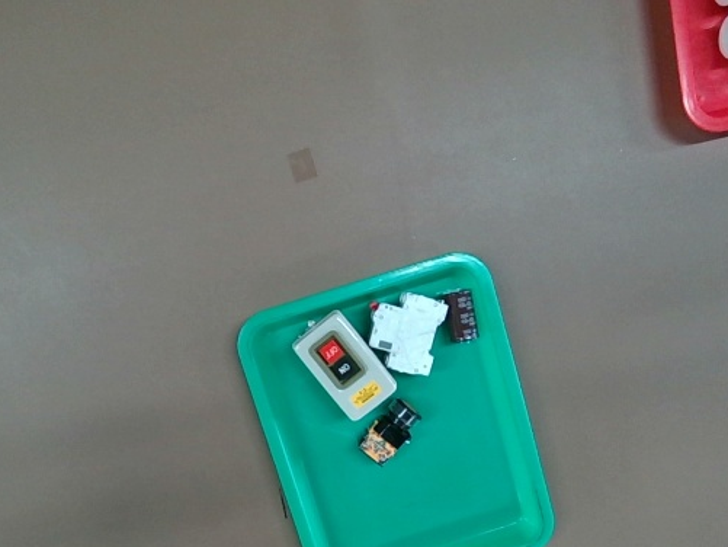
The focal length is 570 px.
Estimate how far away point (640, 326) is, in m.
0.594
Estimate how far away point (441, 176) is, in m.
0.568
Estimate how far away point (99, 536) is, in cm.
61.2
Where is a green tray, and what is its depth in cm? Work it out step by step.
Pixel: (464, 488)
Edges: (277, 469), (522, 393)
Size in pixels = √((522 − 277)² + (469 − 393)²) = 257 px
Real size ≈ 26.3 cm
Distance from the camera = focal length × real size / size in pixels = 570 × 26.3 / 257 = 58.3 cm
